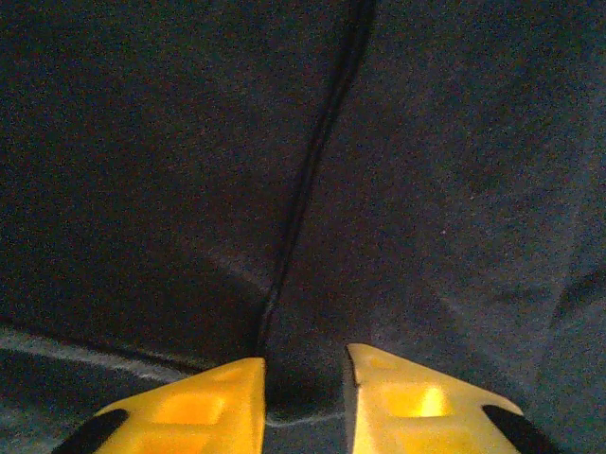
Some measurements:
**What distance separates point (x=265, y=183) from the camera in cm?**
8.8

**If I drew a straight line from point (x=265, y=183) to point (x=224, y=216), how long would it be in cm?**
1.3

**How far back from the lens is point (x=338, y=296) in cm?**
11.1

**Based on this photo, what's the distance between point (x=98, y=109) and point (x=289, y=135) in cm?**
3.9

